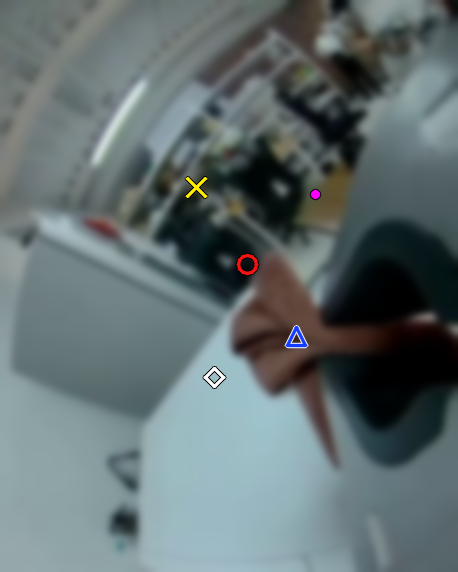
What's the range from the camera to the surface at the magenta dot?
0.86 m
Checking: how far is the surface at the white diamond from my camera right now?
0.22 m
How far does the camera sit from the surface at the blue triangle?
0.10 m
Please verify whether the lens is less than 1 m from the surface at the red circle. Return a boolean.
false
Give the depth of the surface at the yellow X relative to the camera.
2.76 m
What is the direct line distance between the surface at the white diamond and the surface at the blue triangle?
0.16 m
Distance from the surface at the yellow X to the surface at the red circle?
1.45 m
